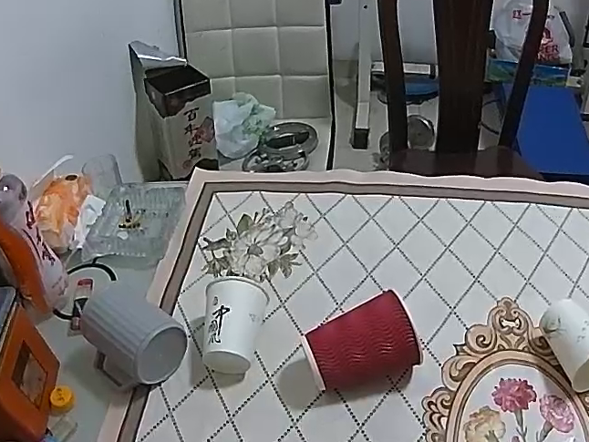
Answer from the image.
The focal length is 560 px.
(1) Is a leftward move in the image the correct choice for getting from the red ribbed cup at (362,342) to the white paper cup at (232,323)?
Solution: Yes
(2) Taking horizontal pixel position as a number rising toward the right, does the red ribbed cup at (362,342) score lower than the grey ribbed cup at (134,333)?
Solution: No
